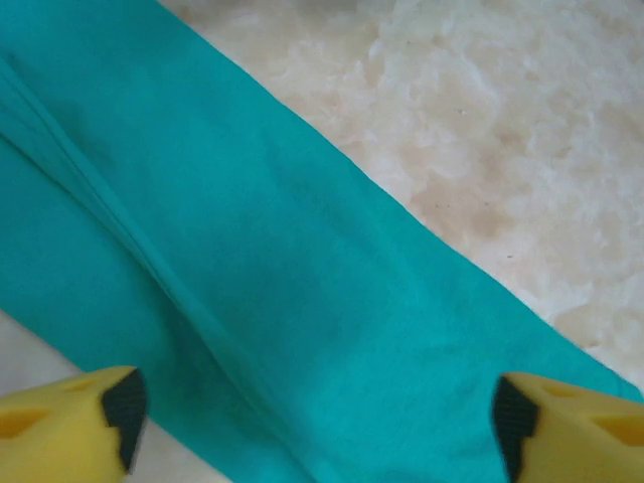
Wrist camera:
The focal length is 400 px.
Q1. How far is the teal cloth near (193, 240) laterally from where the fingertips are? Reply in plain English.
A1. The left/right gap between the gripper fingers and the teal cloth measures 56 mm to the left.

Q2. How far from the camera would you say the teal cloth is? Reply in plain English.
A2. Relative to the camera, the teal cloth sits at a depth of 179 mm.

